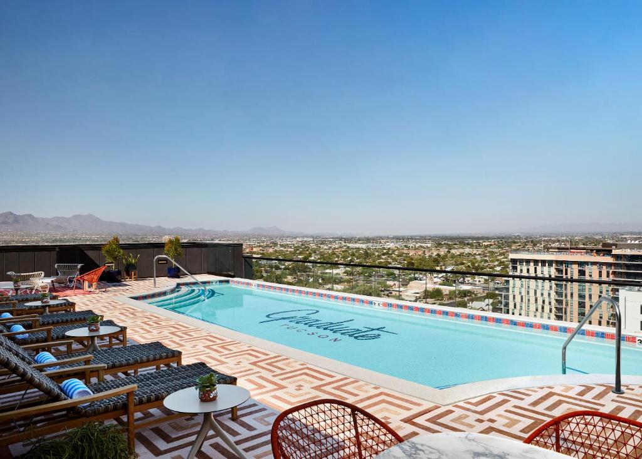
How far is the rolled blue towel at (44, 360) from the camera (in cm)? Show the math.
Opposite edges: (38, 353), (57, 369)
Actual span: about 20.1 cm
Span in the image = sqrt((57 - 38)^2 + (369 - 353)^2) = 25 px
Focal length: about 450 px
Depth = focal length * actual span / span in the image = 450 * 20.1 / 25 = 361.8 cm
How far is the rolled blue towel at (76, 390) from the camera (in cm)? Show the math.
Opposite edges: (61, 389), (90, 389)
Actual span: about 18.8 cm
Span in the image = 90 - 61 = 29 px
Depth = focal length * actual span / span in the image = 450 * 18.8 / 29 = 291.7 cm
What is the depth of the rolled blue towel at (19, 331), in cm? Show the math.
Opposite edges: (9, 327), (28, 338)
Actual span: about 23.2 cm
Span in the image = sqrt((28 - 9)^2 + (338 - 327)^2) = 22 px
Depth = focal length * actual span / span in the image = 450 * 23.2 / 22 = 474.5 cm
